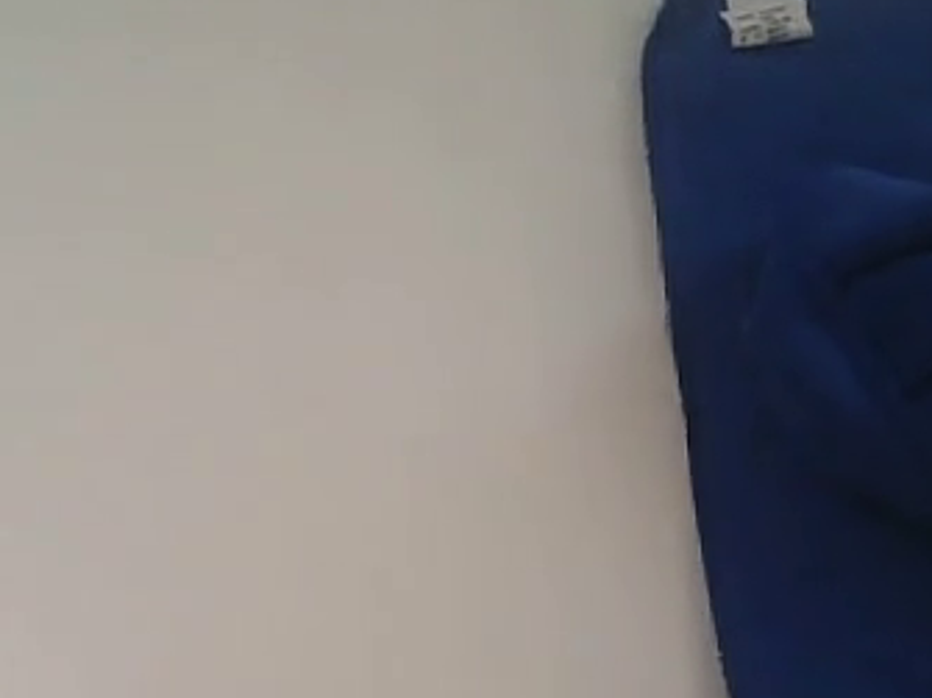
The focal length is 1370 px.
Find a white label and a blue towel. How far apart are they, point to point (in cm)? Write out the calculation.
White label: at (758, 15), depth ~ 44.6 cm
Blue towel: at (925, 193), depth ~ 40.9 cm
Gap in the image plane ~ 7.7 cm
Depth gap = 44.6 - 40.9 = 3.7 cm
Straight-line distance = sqrt(gap in the image plane**2 + depth gap**2) = sqrt(7.7**2 + 3.7**2) = 8.5 cm
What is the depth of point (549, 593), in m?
0.393
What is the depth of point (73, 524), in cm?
40.5
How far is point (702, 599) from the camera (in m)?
0.391
